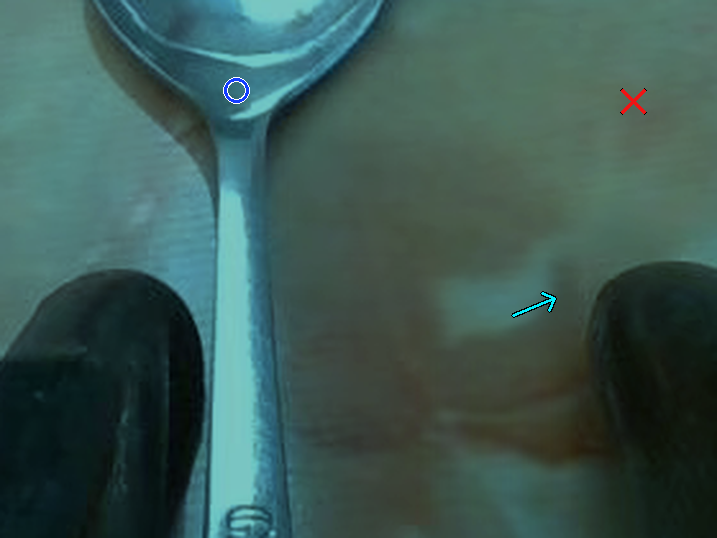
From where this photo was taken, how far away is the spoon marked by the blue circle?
roughly 103 millimetres
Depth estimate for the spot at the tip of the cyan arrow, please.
roughly 111 millimetres
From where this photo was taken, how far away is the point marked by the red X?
roughly 125 millimetres
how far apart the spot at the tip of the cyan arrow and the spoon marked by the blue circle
roughly 40 millimetres
